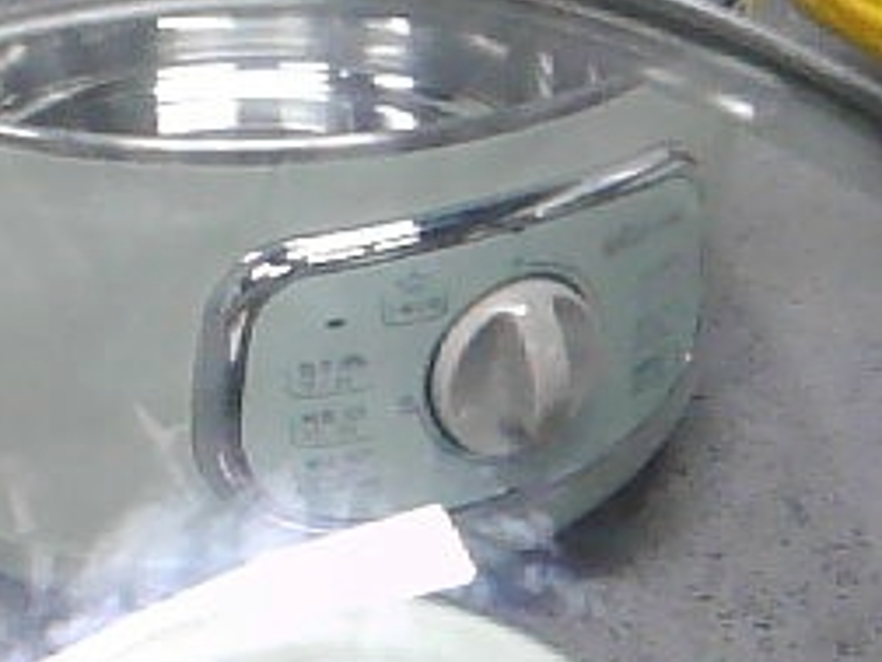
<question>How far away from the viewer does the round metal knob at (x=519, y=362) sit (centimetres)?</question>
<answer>36.3 cm, roughly.</answer>
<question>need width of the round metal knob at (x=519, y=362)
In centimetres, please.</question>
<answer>I'd put it at 4.0 cm.</answer>
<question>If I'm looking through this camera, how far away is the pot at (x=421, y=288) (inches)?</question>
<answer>Estimated at 13.5 in.</answer>
